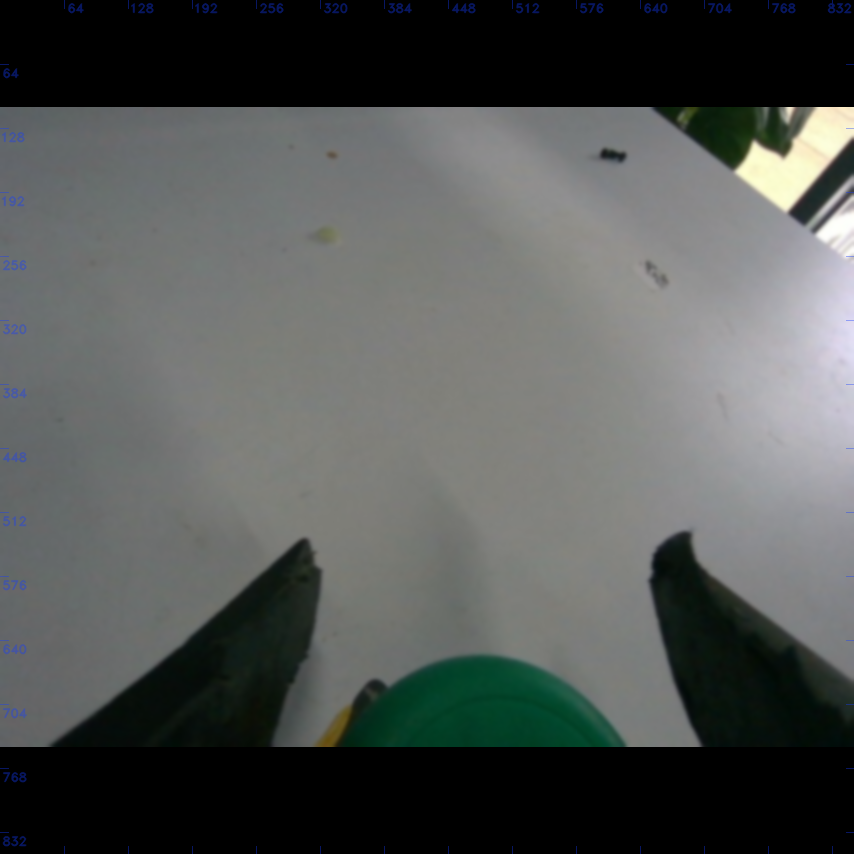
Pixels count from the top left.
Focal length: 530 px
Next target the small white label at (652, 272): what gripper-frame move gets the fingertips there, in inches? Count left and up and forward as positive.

-3.8, 0.3, 7.6

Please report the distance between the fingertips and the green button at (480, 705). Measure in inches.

1.3

